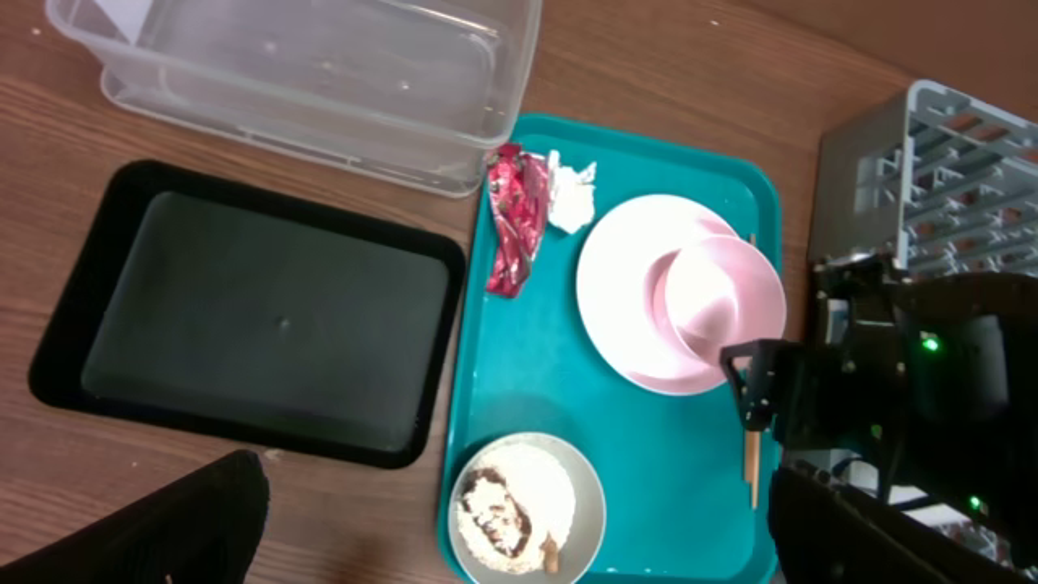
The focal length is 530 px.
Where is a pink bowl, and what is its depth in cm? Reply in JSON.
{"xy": [719, 299], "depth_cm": 51.3}
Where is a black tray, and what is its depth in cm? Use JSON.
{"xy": [253, 318], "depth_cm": 42.2}
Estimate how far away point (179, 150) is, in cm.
43.5
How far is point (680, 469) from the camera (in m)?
0.477
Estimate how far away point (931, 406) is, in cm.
25.7
